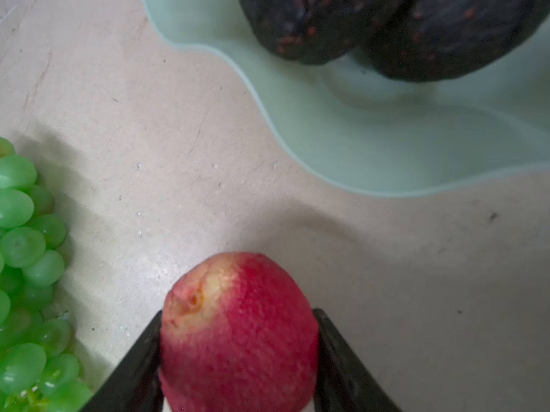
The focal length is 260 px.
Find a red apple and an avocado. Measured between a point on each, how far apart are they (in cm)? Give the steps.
Red apple: pixel (240, 329), depth ≈ 7.1 cm
Avocado: pixel (476, 6), depth ≈ 6.9 cm
Difference in the image plane ≈ 10.5 cm
Depth difference = 7.1 - 6.9 = 0.2 cm
Distance = √(difference in the image plane² + depth difference²) = √(10.5² + 0.2²) = 10.5 cm
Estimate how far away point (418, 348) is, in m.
0.11
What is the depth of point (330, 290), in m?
0.12
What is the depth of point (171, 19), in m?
0.09
